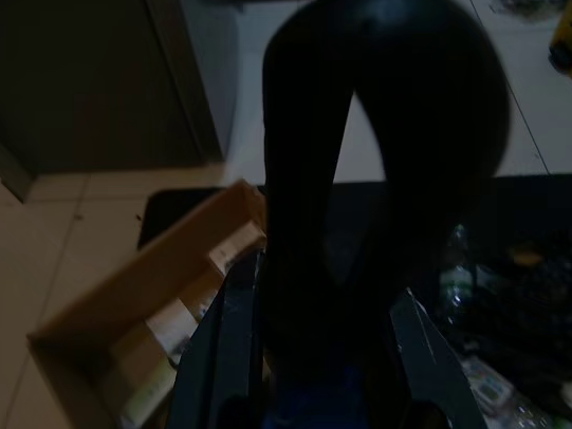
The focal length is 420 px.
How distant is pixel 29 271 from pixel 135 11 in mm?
513

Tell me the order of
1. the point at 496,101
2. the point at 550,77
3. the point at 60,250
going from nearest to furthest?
the point at 496,101
the point at 60,250
the point at 550,77

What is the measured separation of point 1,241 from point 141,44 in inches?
19.09

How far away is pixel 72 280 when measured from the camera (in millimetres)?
760

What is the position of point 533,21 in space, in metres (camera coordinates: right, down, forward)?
(0.765, -0.597, 1.301)

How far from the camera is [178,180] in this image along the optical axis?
85.7 centimetres

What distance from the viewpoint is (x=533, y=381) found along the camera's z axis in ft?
1.792

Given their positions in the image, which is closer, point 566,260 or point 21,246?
point 566,260

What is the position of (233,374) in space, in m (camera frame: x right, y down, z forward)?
(-0.008, 0.025, 0.065)

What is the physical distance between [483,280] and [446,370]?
2.141 feet

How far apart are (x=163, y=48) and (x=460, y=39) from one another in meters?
0.728

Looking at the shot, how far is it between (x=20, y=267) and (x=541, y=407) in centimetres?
88.3

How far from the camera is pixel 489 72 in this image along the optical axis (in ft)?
0.202

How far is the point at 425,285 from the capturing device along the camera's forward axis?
664mm

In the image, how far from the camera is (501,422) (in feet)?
1.761

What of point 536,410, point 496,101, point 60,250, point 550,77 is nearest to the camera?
point 496,101

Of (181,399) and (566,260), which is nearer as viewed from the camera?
(181,399)

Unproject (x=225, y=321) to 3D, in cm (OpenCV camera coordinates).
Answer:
(-1.0, 1.8, 7.2)

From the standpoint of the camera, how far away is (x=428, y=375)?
66mm

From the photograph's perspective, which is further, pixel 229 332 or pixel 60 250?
pixel 60 250

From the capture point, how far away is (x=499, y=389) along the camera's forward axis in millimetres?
560

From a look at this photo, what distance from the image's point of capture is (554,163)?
885mm

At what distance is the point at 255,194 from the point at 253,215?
5.7 cm
